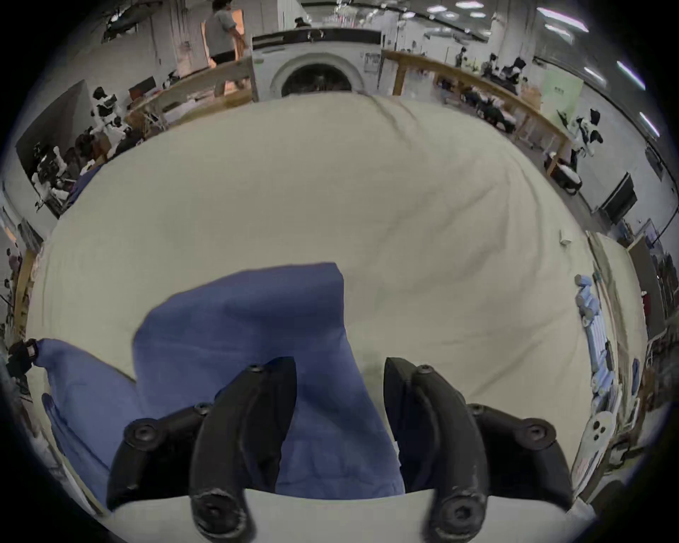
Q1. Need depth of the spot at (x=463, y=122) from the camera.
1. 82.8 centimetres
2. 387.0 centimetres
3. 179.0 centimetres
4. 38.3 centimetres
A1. 4. 38.3 centimetres

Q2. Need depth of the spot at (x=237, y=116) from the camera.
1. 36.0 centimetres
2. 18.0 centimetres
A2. 1. 36.0 centimetres

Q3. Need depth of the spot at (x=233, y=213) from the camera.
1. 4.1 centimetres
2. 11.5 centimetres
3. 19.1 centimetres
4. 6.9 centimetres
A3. 3. 19.1 centimetres

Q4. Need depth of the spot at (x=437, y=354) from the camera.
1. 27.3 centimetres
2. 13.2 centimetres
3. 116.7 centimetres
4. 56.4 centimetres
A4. 2. 13.2 centimetres

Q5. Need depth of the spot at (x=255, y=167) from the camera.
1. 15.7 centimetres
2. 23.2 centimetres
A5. 2. 23.2 centimetres

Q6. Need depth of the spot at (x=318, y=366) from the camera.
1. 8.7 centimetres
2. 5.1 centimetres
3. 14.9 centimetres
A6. 3. 14.9 centimetres

